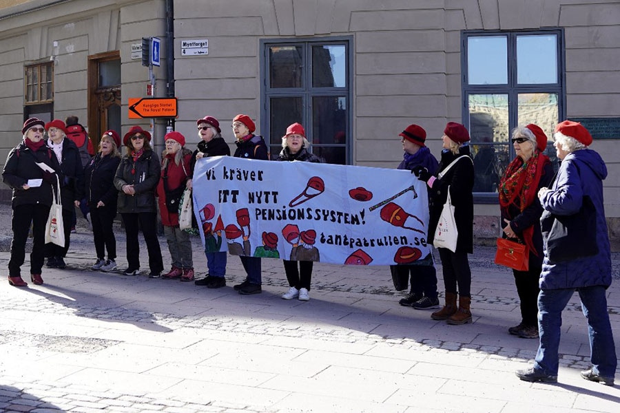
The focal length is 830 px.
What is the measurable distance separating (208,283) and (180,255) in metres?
0.71

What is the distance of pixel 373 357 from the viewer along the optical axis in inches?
253

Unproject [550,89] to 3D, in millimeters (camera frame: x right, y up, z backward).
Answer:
(3947, 1931, -13703)

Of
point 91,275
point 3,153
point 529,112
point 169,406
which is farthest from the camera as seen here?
point 3,153

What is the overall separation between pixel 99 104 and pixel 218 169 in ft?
28.1

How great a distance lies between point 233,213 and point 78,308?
6.57 ft

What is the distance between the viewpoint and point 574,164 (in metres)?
5.83

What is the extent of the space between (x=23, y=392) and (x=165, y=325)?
221 cm

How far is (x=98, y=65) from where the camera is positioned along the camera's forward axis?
17219mm

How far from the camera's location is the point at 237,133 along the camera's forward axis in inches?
369

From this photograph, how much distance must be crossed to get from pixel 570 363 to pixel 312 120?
28.8 ft

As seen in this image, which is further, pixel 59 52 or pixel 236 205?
pixel 59 52

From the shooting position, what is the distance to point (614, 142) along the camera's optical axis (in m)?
13.3

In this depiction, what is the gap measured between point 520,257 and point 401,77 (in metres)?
7.21

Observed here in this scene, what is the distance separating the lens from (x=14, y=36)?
64.1ft

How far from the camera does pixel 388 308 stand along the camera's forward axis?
335 inches

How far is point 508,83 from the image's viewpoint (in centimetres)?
1388

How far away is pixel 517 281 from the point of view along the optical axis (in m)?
7.30

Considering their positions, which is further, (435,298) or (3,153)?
(3,153)

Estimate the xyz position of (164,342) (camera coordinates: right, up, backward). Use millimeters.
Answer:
(-1199, -1120, -6859)

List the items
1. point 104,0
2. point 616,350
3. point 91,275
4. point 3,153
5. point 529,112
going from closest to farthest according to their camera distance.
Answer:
point 616,350 → point 91,275 → point 529,112 → point 104,0 → point 3,153

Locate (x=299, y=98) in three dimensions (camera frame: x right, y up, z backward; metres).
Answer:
(-0.19, 1.88, -14.50)

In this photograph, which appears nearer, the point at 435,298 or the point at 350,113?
the point at 435,298
